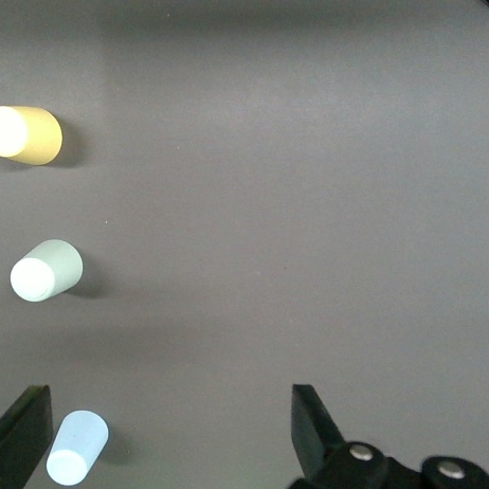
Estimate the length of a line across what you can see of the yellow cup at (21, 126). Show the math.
Real size ≈ 6.4 cm
Edge pixels: (21, 106), (21, 161)
Apparent size = 161 − 106 = 55 px
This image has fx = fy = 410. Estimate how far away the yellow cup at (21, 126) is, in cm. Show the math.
Distance from the camera = focal length × real size / apparent size = 410 × 6.4 / 55 = 47.7 cm
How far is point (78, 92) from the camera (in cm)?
53.5
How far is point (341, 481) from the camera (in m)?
0.09
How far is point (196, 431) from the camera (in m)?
0.63
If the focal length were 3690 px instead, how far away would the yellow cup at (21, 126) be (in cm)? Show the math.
Distance from the camera = focal length × real size / apparent size = 3690 × 6.4 / 55 = 429.4 cm
